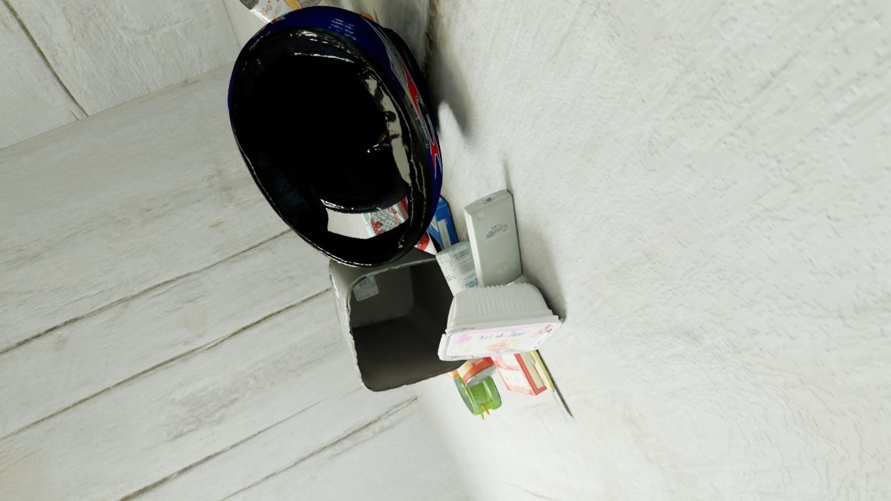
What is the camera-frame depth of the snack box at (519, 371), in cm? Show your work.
Opposite edges: (491, 357), (546, 390)
Real size across the line of sight ≈ 9.7 cm
Size in the image = √((546 − 491)² + (390 − 357)²) = 64 px
Focal length ≈ 640 px
Distance = focal length × real size ÷ size in the image = 640 × 9.7 ÷ 64 = 97.0 cm
